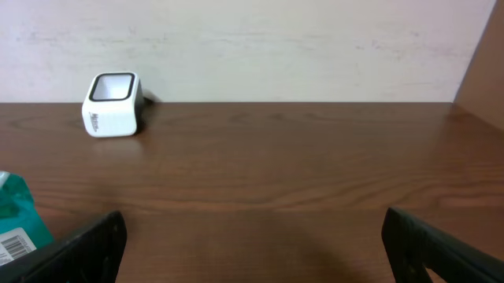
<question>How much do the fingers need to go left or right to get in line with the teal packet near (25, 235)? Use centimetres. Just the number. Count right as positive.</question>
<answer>-16.4</answer>
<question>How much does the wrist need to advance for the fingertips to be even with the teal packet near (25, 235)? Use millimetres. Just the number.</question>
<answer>66</answer>
